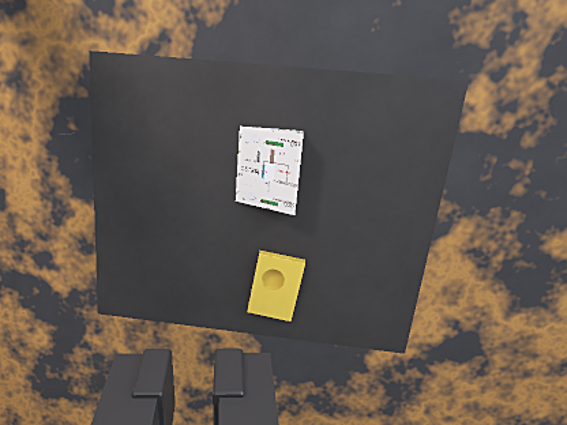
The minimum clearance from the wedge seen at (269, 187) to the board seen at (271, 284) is 2 inches.
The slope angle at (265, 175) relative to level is 29°.
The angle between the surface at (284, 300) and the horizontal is 0°.
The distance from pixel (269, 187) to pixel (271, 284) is 4 inches.
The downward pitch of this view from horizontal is 75°.
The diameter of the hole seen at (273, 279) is 1 inch.
